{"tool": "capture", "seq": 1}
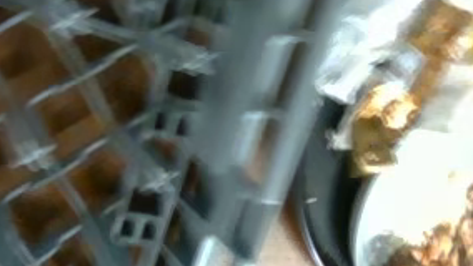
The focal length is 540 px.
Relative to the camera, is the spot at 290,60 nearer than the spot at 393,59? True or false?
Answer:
true
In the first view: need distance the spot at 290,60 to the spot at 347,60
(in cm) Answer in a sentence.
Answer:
In the real scene, the spot at 290,60 and the spot at 347,60 are separated by 9.8 centimetres, point to point.
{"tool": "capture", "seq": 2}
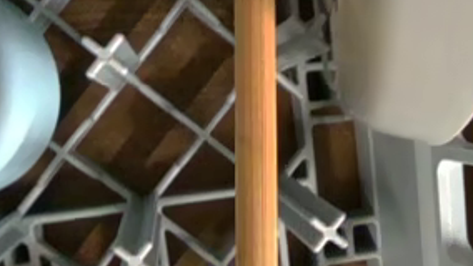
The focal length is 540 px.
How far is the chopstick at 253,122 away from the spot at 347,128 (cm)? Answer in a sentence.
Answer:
The distance of the chopstick at 253,122 from the spot at 347,128 is about 15.3 centimetres.
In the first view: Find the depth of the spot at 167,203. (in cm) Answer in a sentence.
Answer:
The image puts the spot at 167,203 at a depth of 32.2 centimetres.
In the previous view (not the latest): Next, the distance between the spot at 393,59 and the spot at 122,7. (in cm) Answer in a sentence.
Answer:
Measured point to point, the spot at 393,59 and the spot at 122,7 are 18.2 centimetres apart.
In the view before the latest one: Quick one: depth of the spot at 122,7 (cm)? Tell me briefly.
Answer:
The scene depth at the spot at 122,7 is 28.5 centimetres.
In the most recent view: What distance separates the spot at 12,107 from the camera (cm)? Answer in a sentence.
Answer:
The range from the camera to the spot at 12,107 is 16.1 centimetres.
